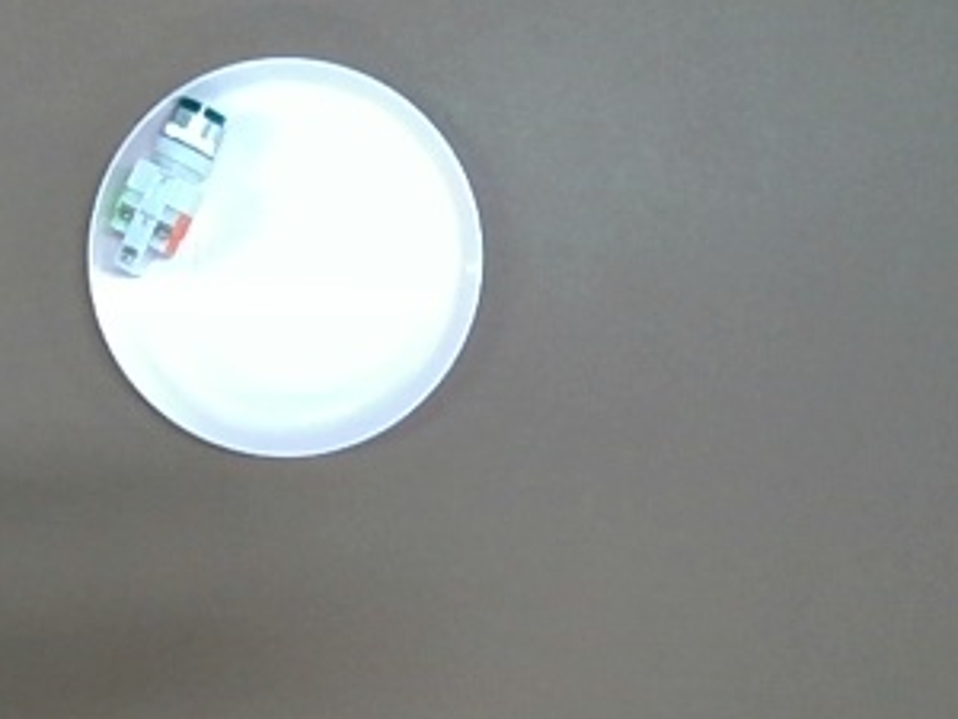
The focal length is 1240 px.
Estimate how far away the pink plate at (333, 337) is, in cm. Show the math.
Real size: about 18.6 cm
Edge pixels: (285, 59), (285, 458)
Size in the image = 458 - 59 = 399 px
Distance from the camera = focal length * real size / size in the image = 1240 * 18.6 / 399 = 57.8 cm
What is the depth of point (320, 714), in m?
0.62
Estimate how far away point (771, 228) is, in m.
0.59
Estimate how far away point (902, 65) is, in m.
0.58
